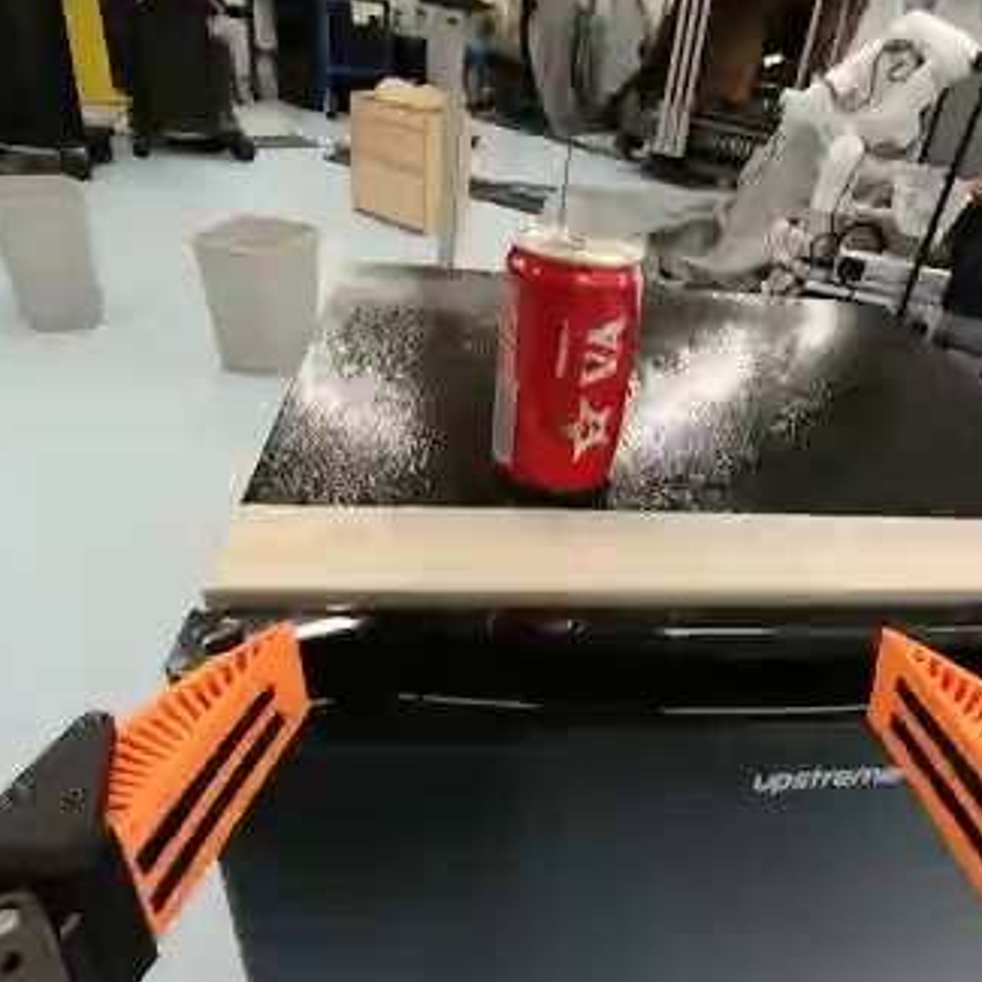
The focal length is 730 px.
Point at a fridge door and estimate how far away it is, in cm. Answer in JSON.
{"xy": [569, 932], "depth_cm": 32.2}
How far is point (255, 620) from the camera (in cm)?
25.4
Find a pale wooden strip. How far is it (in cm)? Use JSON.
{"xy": [720, 554], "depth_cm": 30.5}
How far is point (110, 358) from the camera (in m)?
2.039
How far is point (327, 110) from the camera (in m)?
6.205
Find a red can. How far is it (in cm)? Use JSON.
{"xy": [569, 358], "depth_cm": 30.2}
